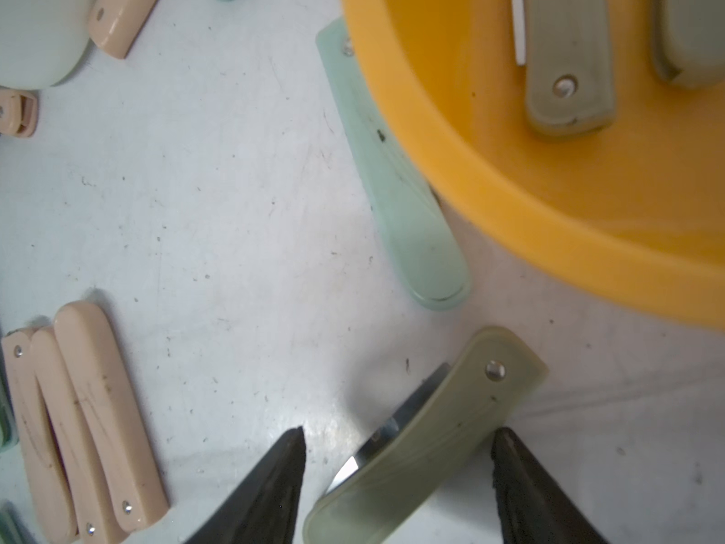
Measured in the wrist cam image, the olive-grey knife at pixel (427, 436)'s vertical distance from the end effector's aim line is 8mm up.
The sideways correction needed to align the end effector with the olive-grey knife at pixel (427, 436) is 8mm to the right.
